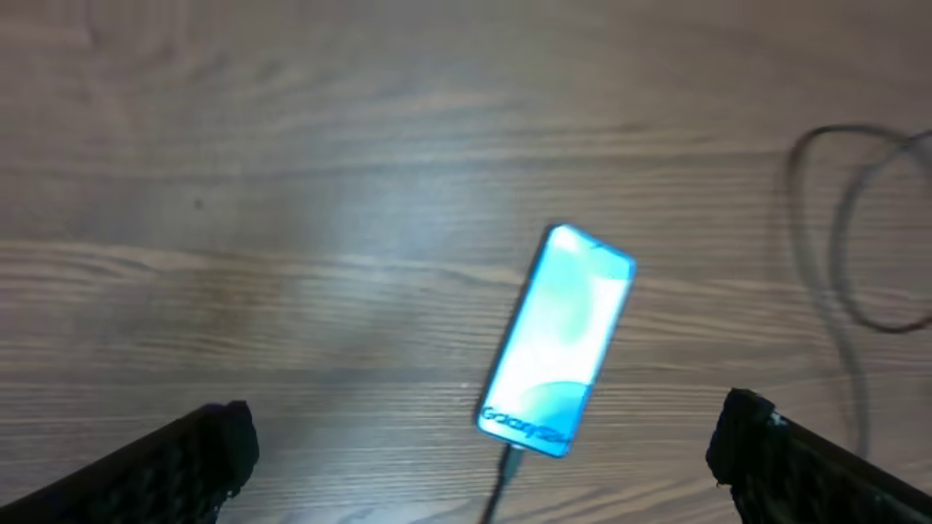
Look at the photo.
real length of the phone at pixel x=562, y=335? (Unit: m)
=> 0.157 m.
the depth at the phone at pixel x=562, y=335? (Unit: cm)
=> 34.0 cm.
